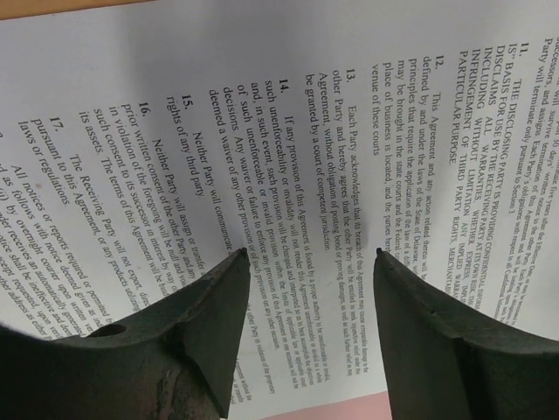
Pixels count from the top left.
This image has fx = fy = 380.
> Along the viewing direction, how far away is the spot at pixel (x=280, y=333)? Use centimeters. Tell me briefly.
18.2 cm from the camera.
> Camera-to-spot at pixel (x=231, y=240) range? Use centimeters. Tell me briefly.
I'd say 14.9 cm.
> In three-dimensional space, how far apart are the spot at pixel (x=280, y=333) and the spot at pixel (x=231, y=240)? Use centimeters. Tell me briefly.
Just about 6.1 cm.
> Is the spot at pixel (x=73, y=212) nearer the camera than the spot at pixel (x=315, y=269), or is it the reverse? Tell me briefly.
Should be the spot at pixel (x=73, y=212).
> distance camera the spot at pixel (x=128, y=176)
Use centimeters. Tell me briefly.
It's about 13.2 cm away.
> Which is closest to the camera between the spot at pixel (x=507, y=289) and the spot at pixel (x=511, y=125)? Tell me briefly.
The spot at pixel (x=511, y=125) is nearer.
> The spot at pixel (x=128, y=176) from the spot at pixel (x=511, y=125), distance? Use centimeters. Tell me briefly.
About 13.9 cm apart.
